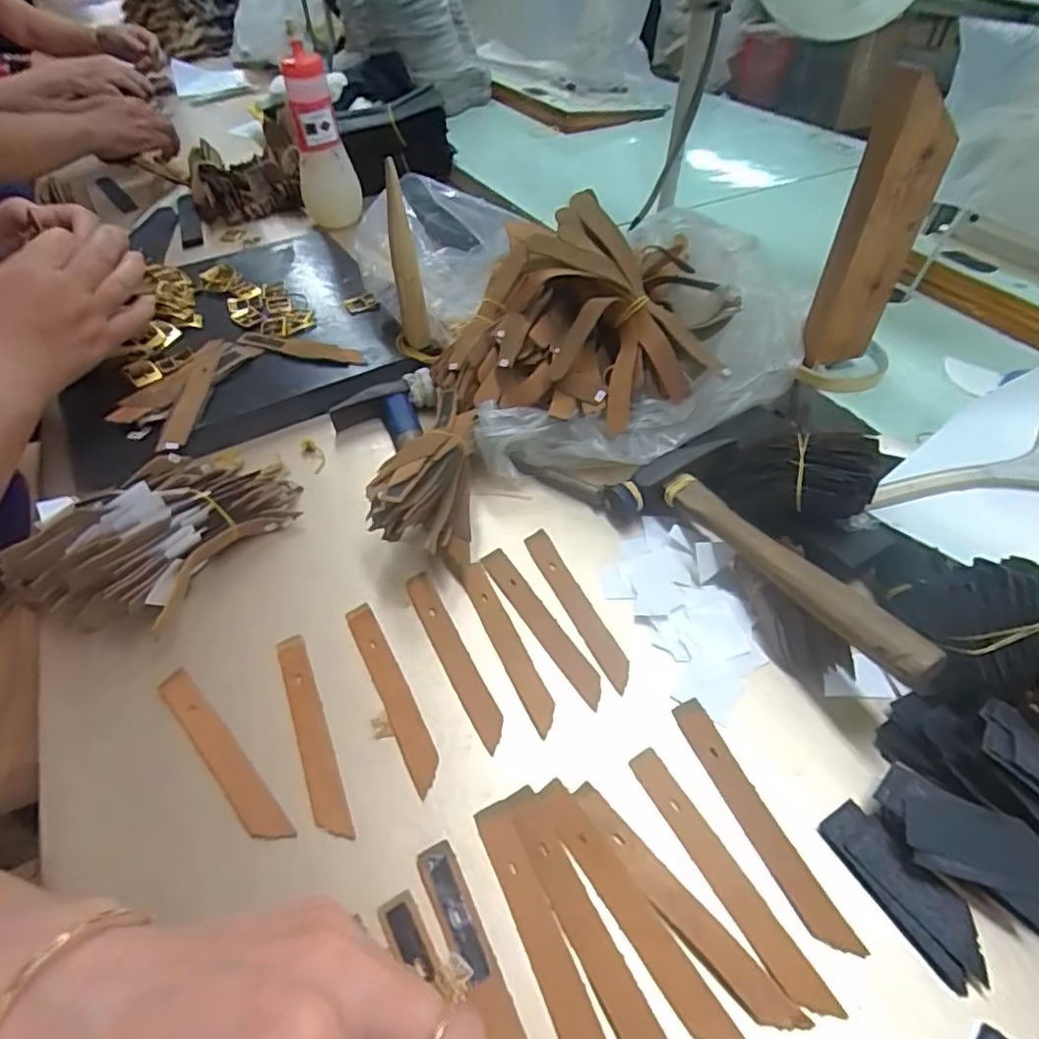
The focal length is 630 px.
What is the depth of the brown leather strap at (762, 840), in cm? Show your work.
Endpoints: (677, 705), (846, 952)
Physical size ≈ 14.7 cm
Size in the image = √((846 − 677)² + (952 − 705)²) = 299 px
Distance from the camera = focal length × physical size ÷ size in the image = 630 × 14.7 ÷ 299 = 31.0 cm
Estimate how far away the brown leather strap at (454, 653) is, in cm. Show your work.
Endpoints: (412, 577), (498, 743)
Physical size ≈ 11.1 cm
Size in the image = √((498 − 412)² + (743 − 577)²) = 187 px
Distance from the camera = focal length × physical size ÷ size in the image = 630 × 11.1 ÷ 187 = 37.4 cm
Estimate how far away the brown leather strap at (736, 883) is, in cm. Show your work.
Endpoints: (635, 757), (823, 1015)
Physical size ≈ 14.9 cm
Size in the image = √((823 − 635)² + (1015 − 757)²) = 319 px
Distance from the camera = focal length × physical size ÷ size in the image = 630 × 14.9 ÷ 319 = 29.4 cm
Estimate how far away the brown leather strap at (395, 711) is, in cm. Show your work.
Endpoints: (356, 608), (432, 784)
Physical size ≈ 11.0 cm
Size in the image = √((432 − 356)² + (784 − 608)²) = 192 px
Distance from the camera = focal length × physical size ÷ size in the image = 630 × 11.0 ÷ 192 = 36.1 cm
